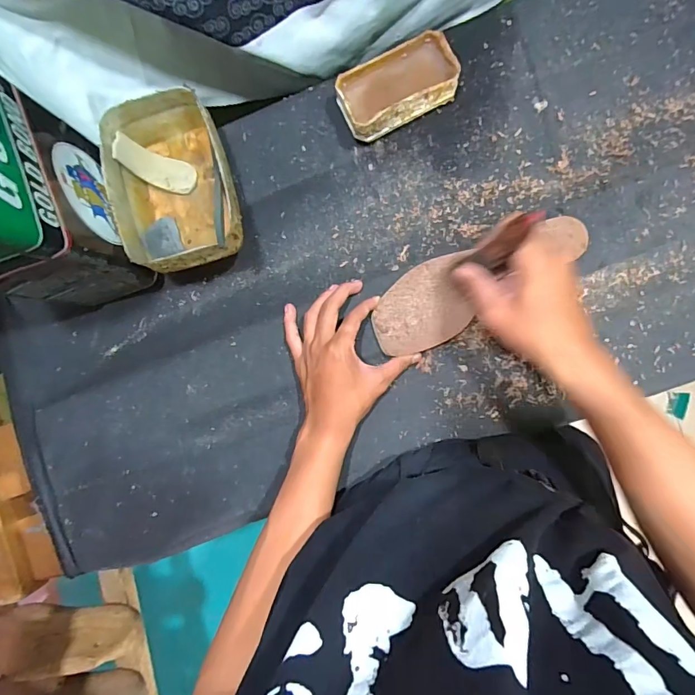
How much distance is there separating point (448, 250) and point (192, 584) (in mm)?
741

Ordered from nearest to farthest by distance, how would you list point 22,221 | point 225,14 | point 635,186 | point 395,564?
point 395,564, point 22,221, point 635,186, point 225,14

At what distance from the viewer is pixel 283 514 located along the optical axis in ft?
1.31

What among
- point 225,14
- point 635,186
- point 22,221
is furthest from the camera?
point 225,14

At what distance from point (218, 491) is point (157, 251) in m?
0.28

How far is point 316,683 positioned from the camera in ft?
0.73

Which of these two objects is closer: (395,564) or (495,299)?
(395,564)

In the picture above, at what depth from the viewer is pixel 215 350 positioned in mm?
506

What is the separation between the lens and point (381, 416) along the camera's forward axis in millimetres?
483

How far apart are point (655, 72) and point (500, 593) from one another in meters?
0.58

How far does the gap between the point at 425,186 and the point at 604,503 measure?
391mm

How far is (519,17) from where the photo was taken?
476mm

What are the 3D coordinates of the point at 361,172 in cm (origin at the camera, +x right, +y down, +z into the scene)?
(1.7, -20.7, 50.2)

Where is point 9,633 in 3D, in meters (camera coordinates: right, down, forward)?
(-0.414, 0.351, 0.521)

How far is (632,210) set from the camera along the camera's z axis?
46.2 cm

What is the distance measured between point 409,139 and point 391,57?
0.271ft

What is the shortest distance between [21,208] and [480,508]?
1.337ft

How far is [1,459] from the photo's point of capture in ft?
1.75

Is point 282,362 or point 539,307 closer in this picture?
point 539,307

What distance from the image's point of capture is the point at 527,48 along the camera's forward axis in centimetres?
47.3

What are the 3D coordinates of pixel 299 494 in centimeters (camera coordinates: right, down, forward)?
(-4.6, 14.1, 40.8)

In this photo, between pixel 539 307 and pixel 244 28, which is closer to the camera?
pixel 539 307

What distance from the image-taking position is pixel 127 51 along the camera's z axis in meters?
0.59
